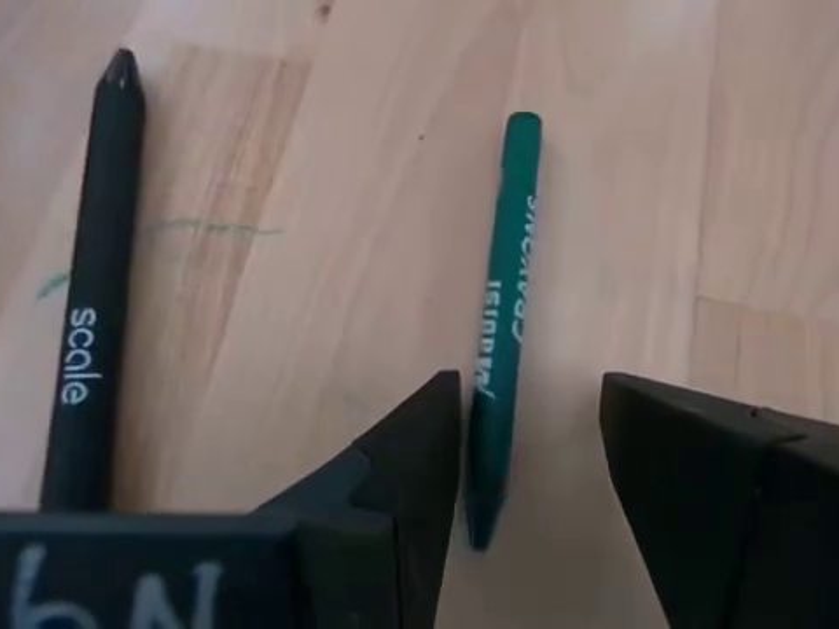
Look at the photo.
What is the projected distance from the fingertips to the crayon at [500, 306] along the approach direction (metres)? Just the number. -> 0.010
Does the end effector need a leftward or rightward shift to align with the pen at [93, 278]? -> left
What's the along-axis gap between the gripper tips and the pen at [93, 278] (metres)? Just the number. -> 0.012
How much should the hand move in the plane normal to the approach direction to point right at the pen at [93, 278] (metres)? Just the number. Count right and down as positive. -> -0.088, -0.023
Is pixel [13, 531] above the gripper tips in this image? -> no
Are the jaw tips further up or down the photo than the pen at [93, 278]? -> down
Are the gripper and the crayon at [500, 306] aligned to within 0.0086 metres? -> no
